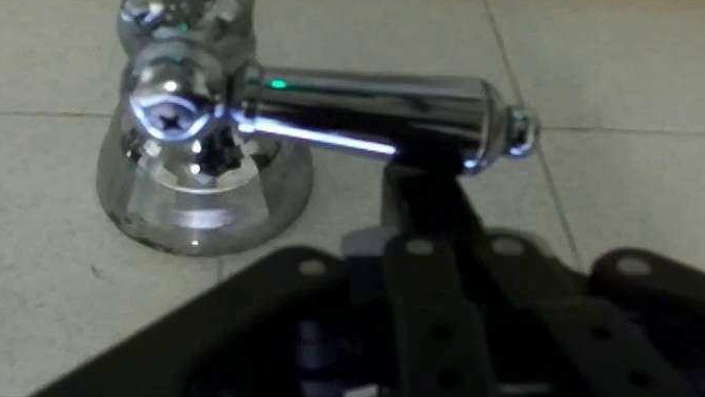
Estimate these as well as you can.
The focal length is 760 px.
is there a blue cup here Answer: No.
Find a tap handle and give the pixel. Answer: 358,105
